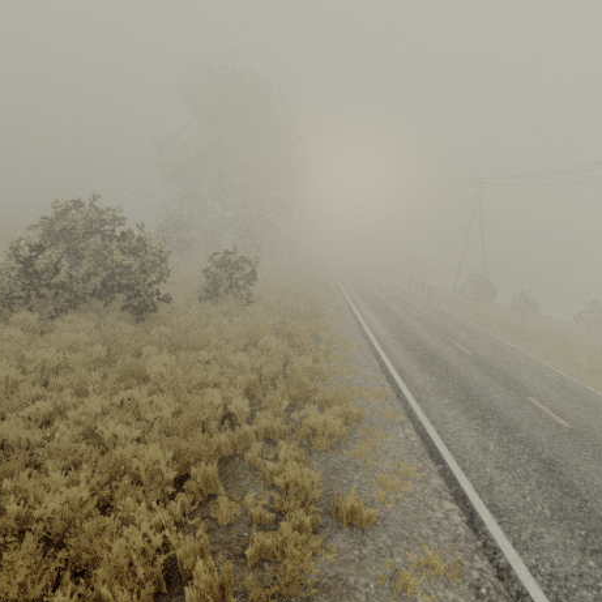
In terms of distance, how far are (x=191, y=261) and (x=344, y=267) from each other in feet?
87.1

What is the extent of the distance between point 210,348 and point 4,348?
13.9 feet

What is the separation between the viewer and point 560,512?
6.13 meters

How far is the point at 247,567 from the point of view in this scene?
4.85 metres

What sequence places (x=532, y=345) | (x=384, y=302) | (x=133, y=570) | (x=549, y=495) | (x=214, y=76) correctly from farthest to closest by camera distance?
(x=214, y=76)
(x=384, y=302)
(x=532, y=345)
(x=549, y=495)
(x=133, y=570)

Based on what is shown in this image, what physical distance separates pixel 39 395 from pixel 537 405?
11.1m

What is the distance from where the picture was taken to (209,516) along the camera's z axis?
5.70 meters

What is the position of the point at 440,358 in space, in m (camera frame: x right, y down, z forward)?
(4.81, 1.94, 14.03)

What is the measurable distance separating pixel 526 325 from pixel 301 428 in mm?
23770

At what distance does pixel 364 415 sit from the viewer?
9.16 metres

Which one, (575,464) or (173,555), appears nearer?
(173,555)

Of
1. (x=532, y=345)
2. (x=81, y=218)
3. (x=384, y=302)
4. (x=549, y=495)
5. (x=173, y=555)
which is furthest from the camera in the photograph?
(x=384, y=302)

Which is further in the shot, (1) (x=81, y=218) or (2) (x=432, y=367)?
(1) (x=81, y=218)

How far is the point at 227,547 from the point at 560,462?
6.22 metres

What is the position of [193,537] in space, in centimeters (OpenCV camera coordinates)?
(-124, 279, 536)

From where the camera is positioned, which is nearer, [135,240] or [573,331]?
[135,240]

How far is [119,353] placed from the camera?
10.4m

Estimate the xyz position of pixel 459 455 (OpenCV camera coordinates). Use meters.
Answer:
(2.91, 2.80, 7.60)

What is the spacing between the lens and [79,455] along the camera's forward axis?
639 centimetres

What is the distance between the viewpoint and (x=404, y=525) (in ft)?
19.0

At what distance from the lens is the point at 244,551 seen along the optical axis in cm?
476
